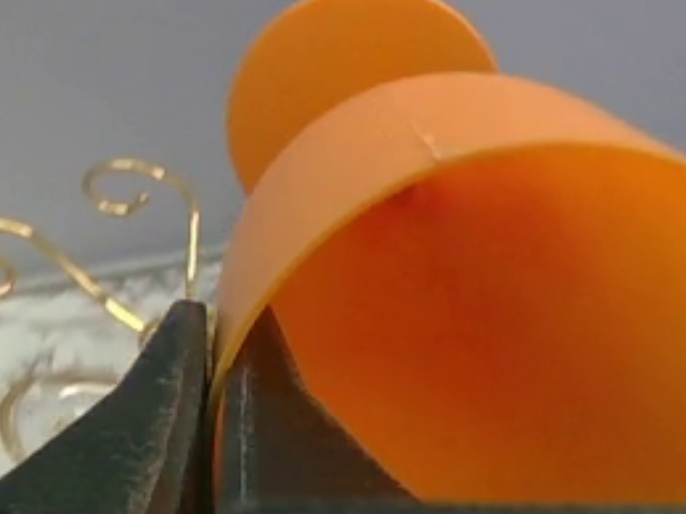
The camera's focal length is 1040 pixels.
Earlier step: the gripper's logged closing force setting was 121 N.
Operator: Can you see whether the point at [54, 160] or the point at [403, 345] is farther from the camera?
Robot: The point at [54, 160]
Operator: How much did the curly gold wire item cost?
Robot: Can't tell from the photo
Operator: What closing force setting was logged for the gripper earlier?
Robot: The logged closing force setting was 121 N.
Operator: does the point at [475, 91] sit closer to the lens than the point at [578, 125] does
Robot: No
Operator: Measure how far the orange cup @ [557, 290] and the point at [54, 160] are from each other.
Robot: Roughly 777 mm
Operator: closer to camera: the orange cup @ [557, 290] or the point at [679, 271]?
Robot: The point at [679, 271]
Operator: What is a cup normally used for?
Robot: Holding drinks
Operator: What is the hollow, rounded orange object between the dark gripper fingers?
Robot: It looks like a plastic cup
